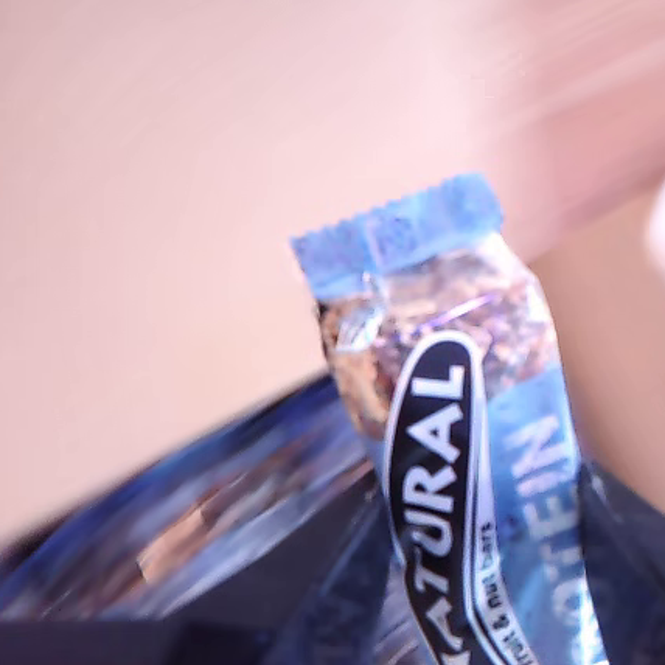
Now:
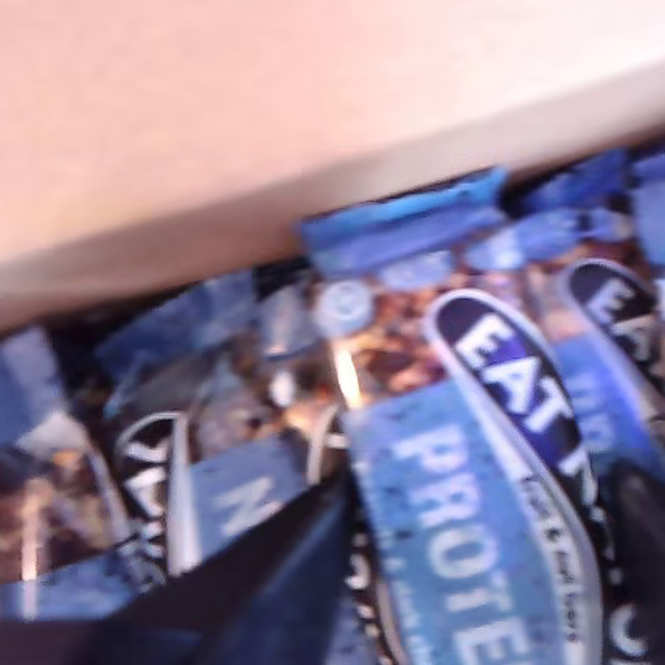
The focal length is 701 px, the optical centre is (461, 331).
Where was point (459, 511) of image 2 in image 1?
hidden
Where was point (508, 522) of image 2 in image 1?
hidden
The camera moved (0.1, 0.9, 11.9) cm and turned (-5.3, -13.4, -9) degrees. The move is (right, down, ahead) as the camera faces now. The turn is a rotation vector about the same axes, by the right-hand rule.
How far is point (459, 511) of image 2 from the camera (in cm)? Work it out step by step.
In image 1: hidden, so can't triangulate
Depth ≈ 11.5 cm
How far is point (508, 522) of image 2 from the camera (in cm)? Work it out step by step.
In image 1: hidden, so can't triangulate
Depth ≈ 11.6 cm
